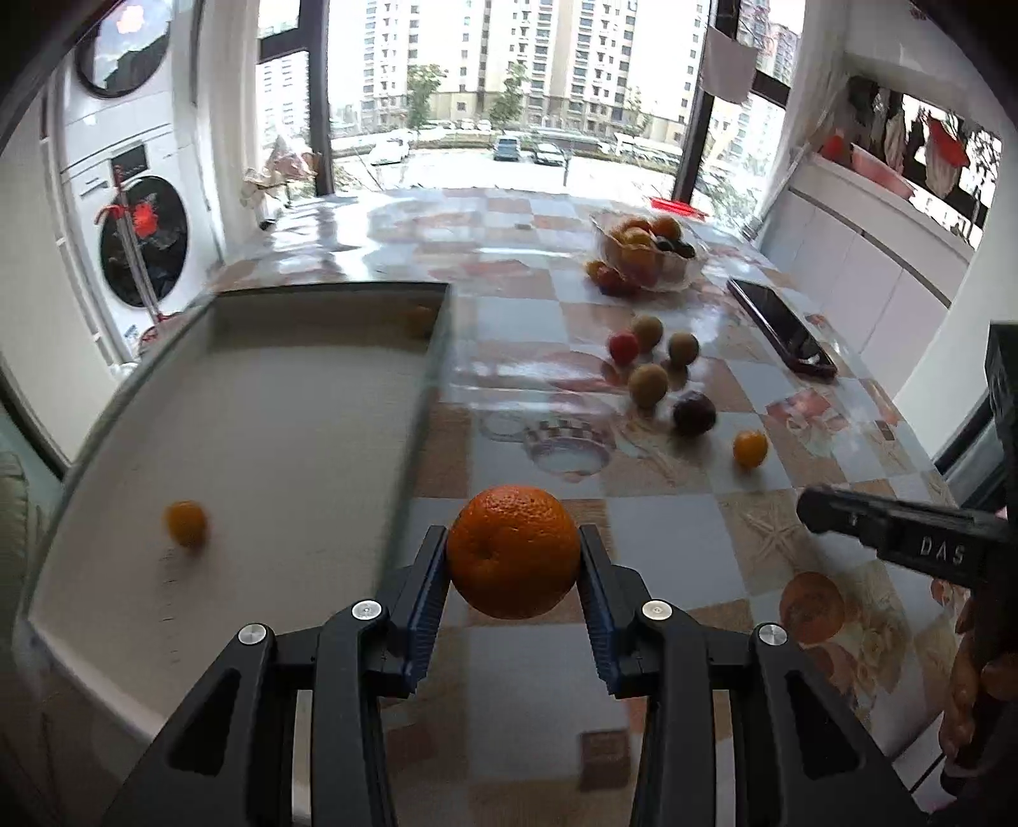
Q1. Someone ordered these by distance from the lens, farthest first: the orange located at (x=514, y=541), then the dark phone. Is that wrong or correct?
A1. wrong

Q2. If a sideways scanning beam hits the orange located at (x=514, y=541) after the dark phone, is it travelling toward the left or right?
A2. left

Q3. If a bug swapped left and right in a detector, which object would it wrongly call the right one, the orange located at (x=514, y=541) or the dark phone?
A3. the orange

Q4. If the dark phone were picked up and set down right beside the orange located at (x=514, y=541), would it have moved mostly away from the camera or toward the camera?
A4. toward the camera

